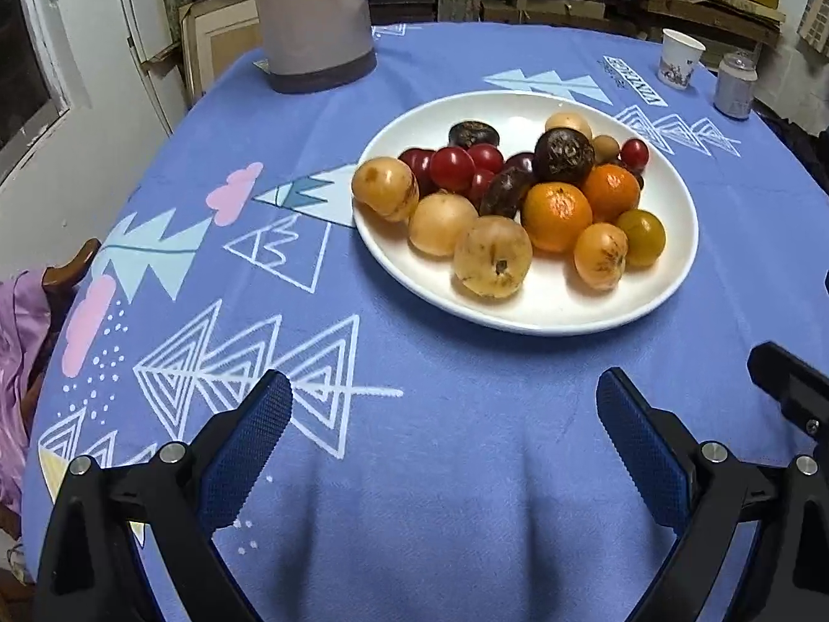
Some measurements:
Query: After exchanging the two side halves of this picture, would the right half contain the paper cup?
Result: no
Query: In a horizontally flipped copy of this photo, which side of the small orange fruit near x=555, y=213 would the paper cup be on: right or left?
Result: left
Query: If the gripper ignored the item closer to the image's bottom edge, which of the small orange fruit near x=555, y=213 or the paper cup would it pick?
Result: the paper cup
Query: Pulling a blind down over this picture from the top, which disappears first: the small orange fruit near x=555, y=213 or the paper cup?
Result: the paper cup
Query: If the robot turns its camera a little to the left, does the small orange fruit near x=555, y=213 move toward the middle of the view?
Result: no
Query: If something struck the white plate near x=552, y=302 on its left as seen in the photo, would the white plate near x=552, y=302 move toward the edge or the middle of the frame?
Result: the edge
